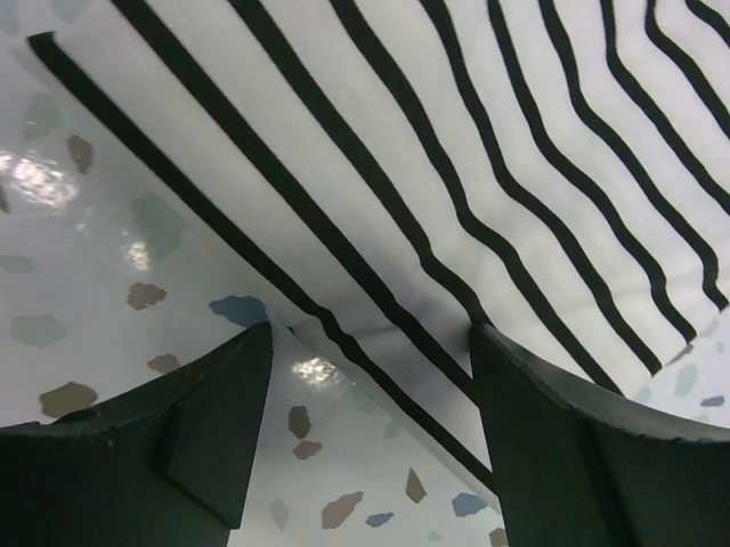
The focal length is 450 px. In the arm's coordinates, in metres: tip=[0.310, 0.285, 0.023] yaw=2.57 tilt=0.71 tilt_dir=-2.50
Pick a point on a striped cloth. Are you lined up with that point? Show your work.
Striped cloth: pixel (422, 170)
Going straight down, the gripper lands at: (369, 334)
Gap right in the picture: about 0.016 m
Gap up in the picture: about 0.053 m
Picture right, in the arm's axes = (cos(yaw), sin(yaw)) = (cos(2.57), sin(2.57)) = (-0.841, 0.541)
Picture up, in the arm's axes = (-sin(yaw), cos(yaw)) = (-0.541, -0.841)
Move = gap right * picture right + gap up * picture up = 0.016 * (-0.841, 0.541) + 0.053 * (-0.541, -0.841) = (-0.042, -0.036) m
Target = tip + move = (0.310, 0.285) + (-0.042, -0.036) = (0.268, 0.249) m
Length of the move = sqrt((-0.042)^2 + (-0.036)^2) = 0.055 m
Lined up (within 0.02 m)? 0.055 >= 0.02, so no
